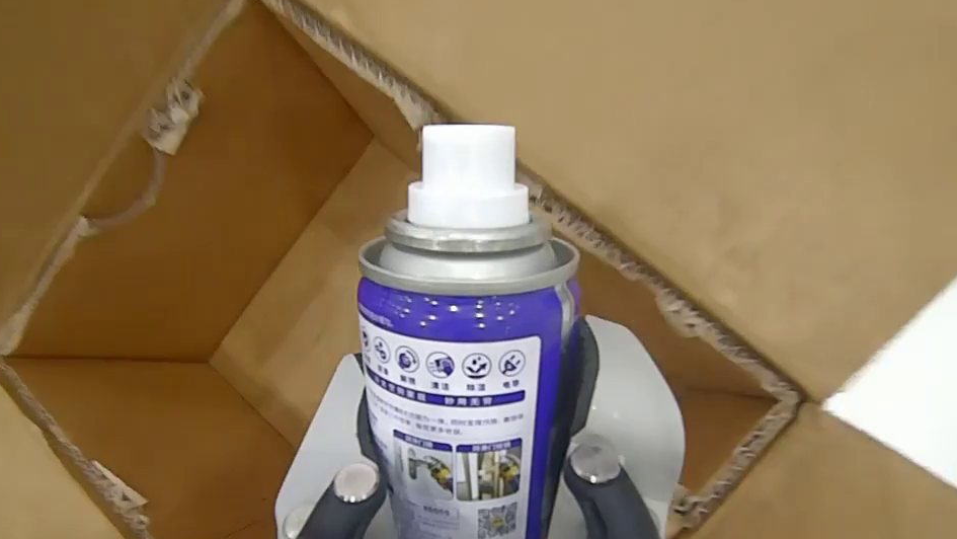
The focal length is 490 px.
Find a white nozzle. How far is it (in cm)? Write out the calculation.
Location: (466, 176)
Edge pixels: (468, 124), (468, 229)
Size in pixels = 229 − 124 = 105 px
Actual size ≈ 1.8 cm
Depth = focal length × actual size ÷ size in pixels = 490 × 1.8 ÷ 105 = 8.4 cm
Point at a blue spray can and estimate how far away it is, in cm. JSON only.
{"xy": [454, 410], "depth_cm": 8.9}
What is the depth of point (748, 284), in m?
0.16
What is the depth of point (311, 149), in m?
0.33
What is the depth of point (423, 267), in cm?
8.4
